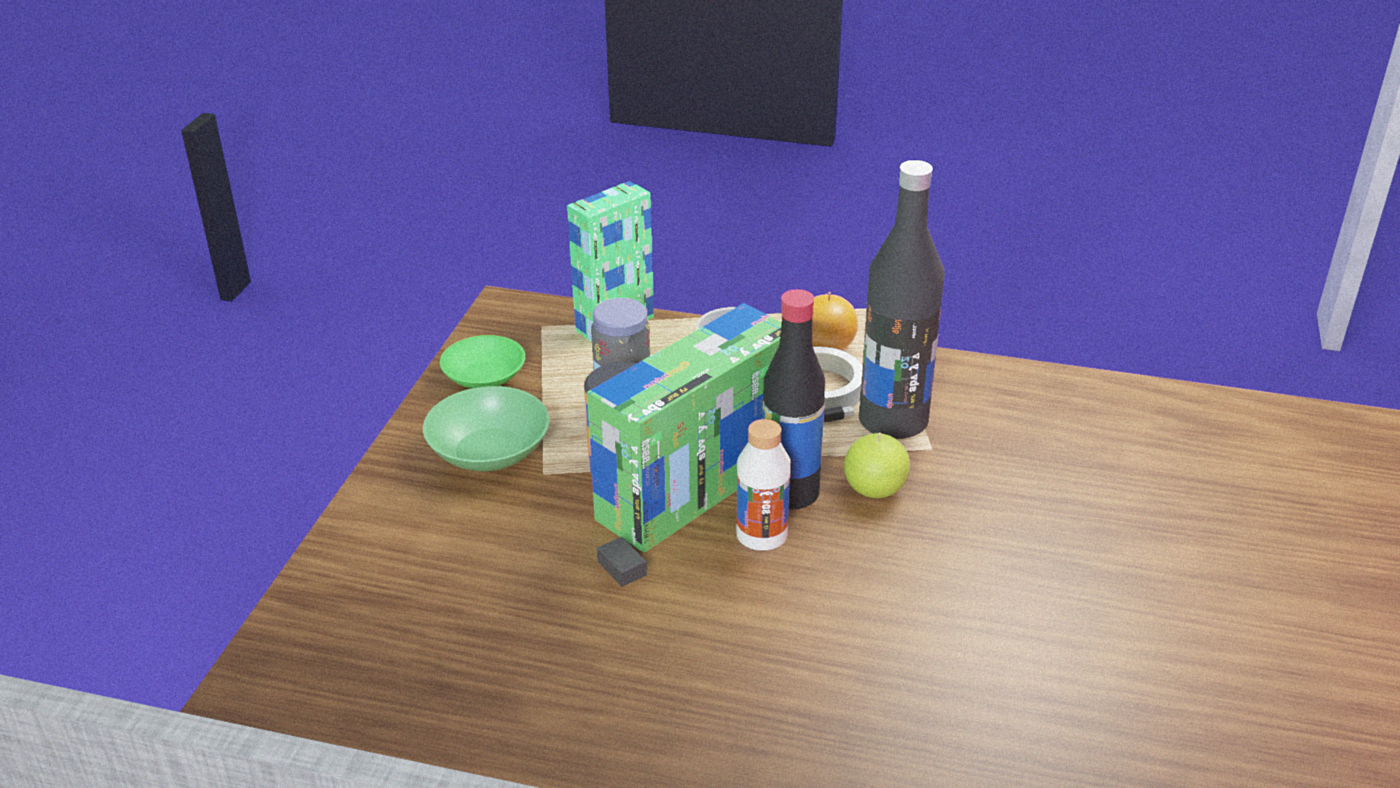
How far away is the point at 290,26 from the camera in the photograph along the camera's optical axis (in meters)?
4.967

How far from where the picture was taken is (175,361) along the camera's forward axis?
131.59 inches

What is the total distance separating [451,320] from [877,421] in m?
2.084

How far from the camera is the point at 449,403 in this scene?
1.561 meters

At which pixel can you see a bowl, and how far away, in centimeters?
[486, 427], 157.3 centimeters

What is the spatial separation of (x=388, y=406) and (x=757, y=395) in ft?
6.239

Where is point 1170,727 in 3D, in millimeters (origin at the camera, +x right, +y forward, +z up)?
(397, 1237, -282)

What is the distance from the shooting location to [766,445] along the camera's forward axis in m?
1.357

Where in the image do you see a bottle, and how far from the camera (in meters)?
(797, 397), 1.387 meters

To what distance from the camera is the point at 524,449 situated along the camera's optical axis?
1.488m

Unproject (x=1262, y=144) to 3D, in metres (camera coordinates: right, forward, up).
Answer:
(1.617, 4.210, 0.717)

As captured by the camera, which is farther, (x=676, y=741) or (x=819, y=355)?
(x=819, y=355)

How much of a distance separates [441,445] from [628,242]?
0.325 metres

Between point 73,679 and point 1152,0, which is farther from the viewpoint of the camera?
point 1152,0

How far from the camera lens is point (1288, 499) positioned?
147.8 centimetres

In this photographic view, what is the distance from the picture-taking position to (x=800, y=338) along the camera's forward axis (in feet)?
4.481

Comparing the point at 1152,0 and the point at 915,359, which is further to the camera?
the point at 1152,0

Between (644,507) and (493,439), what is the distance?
0.249 m

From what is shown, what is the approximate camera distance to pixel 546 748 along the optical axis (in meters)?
1.221
